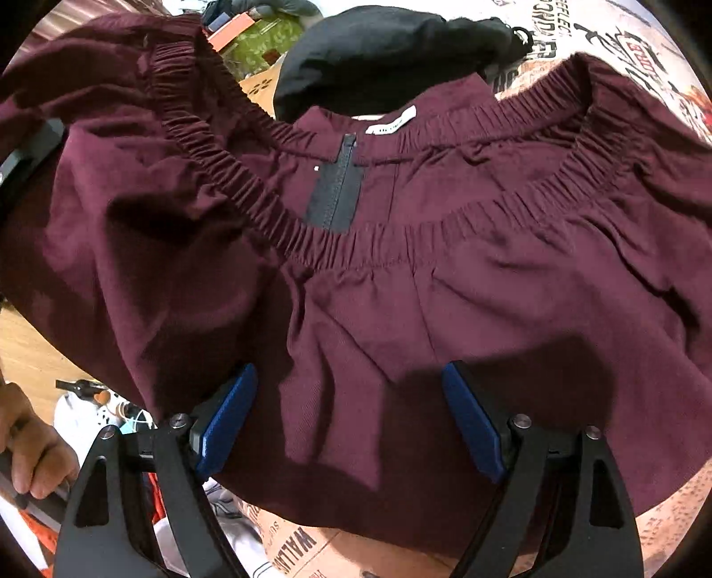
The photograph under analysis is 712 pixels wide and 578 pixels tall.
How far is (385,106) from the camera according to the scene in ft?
0.754

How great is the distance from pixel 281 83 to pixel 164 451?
33.7cm

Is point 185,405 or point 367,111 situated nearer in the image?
point 185,405

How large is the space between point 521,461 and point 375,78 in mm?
298

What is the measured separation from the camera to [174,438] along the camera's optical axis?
0.060 metres

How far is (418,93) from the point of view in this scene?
8.05 inches

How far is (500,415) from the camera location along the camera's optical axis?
72 mm

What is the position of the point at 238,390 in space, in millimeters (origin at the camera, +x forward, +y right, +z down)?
(91, -40, 35)

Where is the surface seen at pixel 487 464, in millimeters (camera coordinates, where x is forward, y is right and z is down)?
(63, 43, 52)

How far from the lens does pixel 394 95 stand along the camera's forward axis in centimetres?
21.6

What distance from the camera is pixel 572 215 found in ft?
0.353

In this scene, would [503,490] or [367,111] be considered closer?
[503,490]

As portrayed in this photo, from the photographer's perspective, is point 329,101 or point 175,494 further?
point 329,101

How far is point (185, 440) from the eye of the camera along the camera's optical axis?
63 millimetres

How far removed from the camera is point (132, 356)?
0.231 feet

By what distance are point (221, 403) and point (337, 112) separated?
0.968 ft

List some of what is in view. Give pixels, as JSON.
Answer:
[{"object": "short dark zipper", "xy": [339, 186]}, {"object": "black garment", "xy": [383, 50]}, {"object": "white label", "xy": [392, 123]}]

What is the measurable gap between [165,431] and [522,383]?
13.6cm
